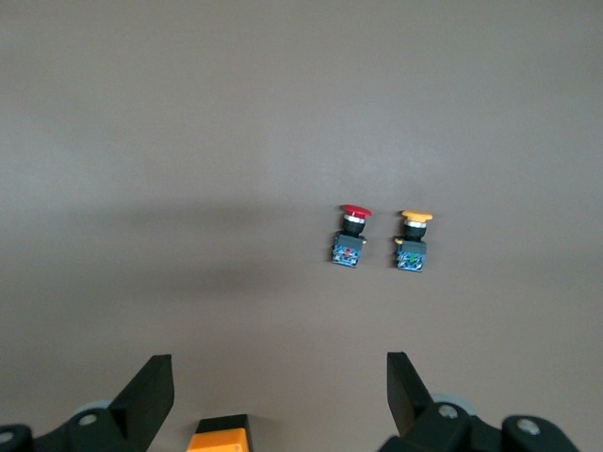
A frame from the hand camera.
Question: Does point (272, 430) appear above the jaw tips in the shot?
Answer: no

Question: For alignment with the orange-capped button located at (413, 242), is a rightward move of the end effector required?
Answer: yes

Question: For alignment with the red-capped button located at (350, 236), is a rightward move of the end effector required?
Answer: yes

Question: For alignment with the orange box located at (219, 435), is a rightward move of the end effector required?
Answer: no

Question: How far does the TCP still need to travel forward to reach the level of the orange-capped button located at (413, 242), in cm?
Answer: 31.0 cm

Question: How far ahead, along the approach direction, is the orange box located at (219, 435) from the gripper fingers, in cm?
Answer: 29.4 cm

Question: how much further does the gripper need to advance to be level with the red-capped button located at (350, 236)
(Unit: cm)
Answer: 31.0 cm

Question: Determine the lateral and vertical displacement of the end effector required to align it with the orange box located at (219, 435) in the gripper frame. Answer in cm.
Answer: left by 10.0 cm, then down by 25.5 cm

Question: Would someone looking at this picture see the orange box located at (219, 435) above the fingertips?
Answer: no

